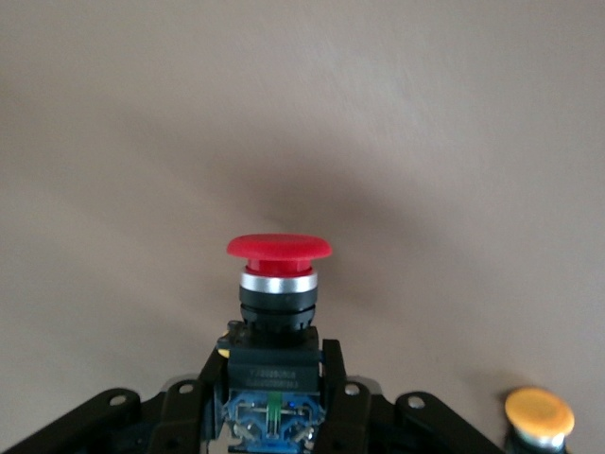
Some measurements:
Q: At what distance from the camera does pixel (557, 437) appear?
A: 233 mm.
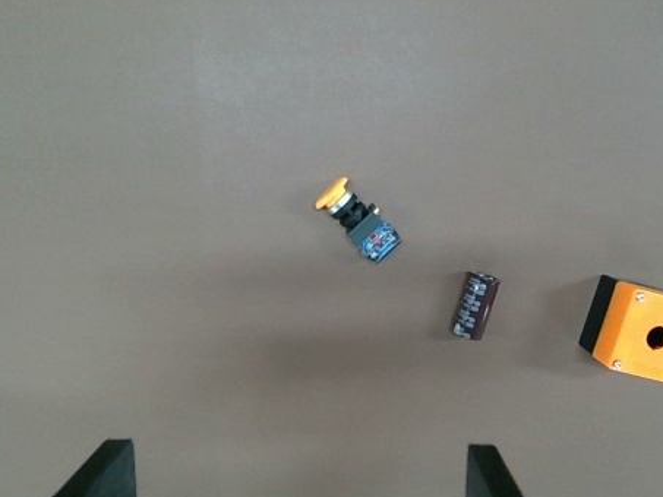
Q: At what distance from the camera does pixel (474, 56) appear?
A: 513 mm.
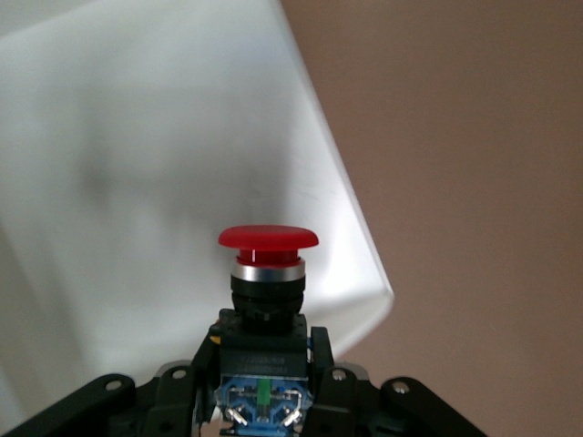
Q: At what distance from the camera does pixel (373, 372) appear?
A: 386 mm.
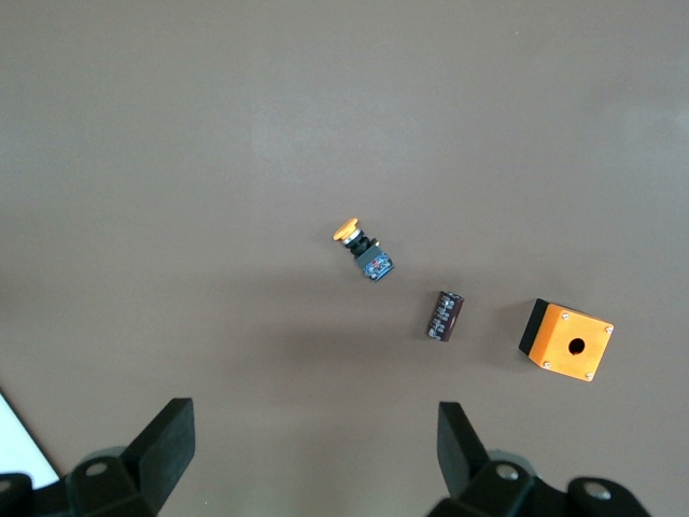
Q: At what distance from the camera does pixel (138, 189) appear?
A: 525 mm.
